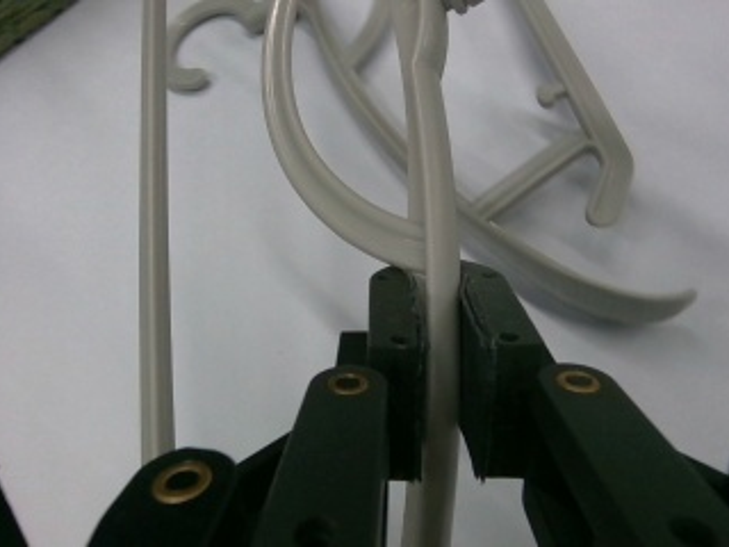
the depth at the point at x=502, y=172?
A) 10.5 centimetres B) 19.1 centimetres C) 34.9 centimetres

B

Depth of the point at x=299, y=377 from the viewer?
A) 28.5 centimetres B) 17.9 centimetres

B

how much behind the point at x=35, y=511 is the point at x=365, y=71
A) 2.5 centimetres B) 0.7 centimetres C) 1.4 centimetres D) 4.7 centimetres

D

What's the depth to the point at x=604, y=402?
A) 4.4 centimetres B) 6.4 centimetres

B

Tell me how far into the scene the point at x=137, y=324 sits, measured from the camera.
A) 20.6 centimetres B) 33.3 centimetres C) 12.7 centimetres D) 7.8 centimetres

A

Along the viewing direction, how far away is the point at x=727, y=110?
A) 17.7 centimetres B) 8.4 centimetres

A

